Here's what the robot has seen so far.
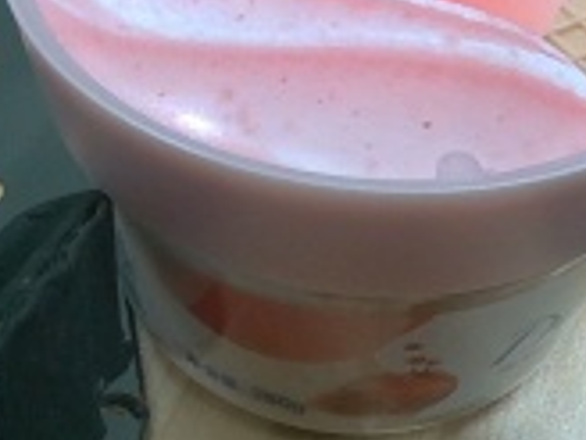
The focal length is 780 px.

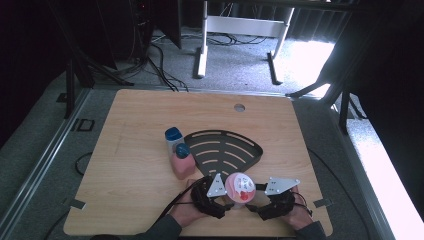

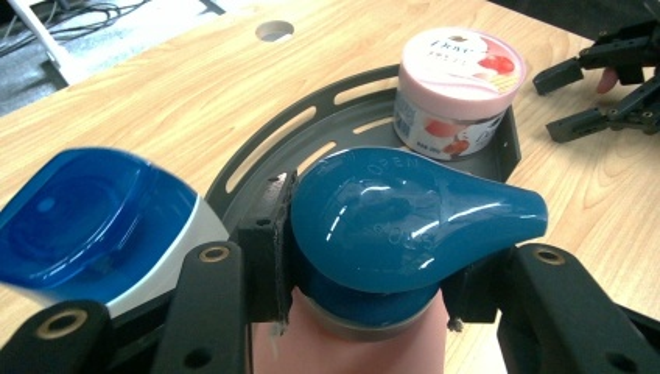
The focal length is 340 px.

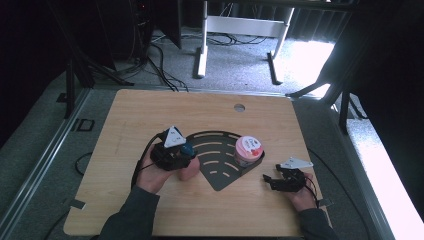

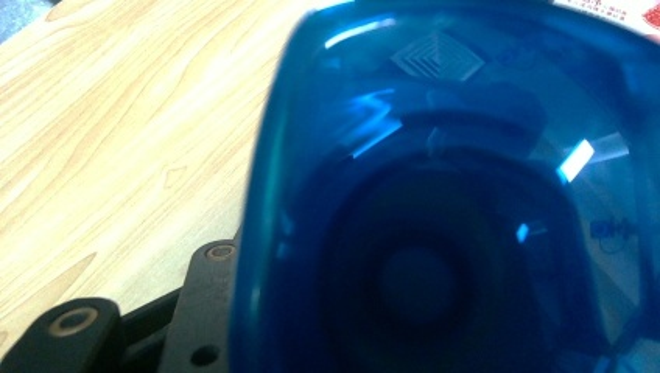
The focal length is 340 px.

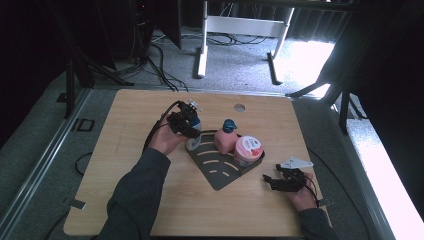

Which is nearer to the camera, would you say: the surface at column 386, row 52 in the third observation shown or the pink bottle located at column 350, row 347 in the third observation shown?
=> The pink bottle located at column 350, row 347 in the third observation shown.
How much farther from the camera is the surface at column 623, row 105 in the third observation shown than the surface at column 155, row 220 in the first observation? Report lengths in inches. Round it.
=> 7 inches.
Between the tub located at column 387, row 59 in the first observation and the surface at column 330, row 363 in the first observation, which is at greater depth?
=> The surface at column 330, row 363 in the first observation.
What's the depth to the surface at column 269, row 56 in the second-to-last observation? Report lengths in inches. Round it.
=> ~10 inches.
